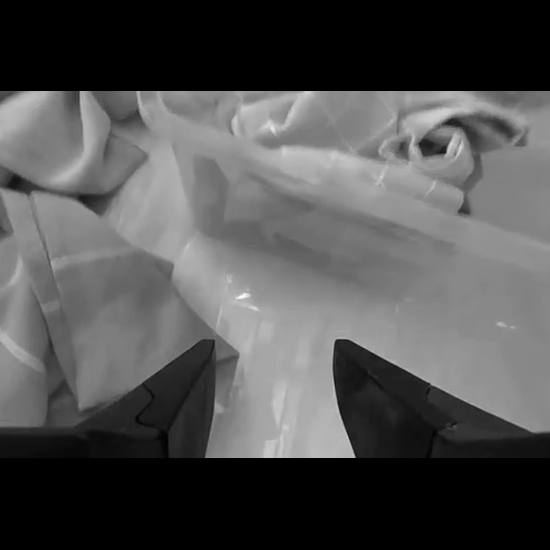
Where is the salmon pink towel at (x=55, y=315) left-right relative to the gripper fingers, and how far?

14.0 cm to the left

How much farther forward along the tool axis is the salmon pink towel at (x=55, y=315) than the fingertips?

approximately 12.7 cm

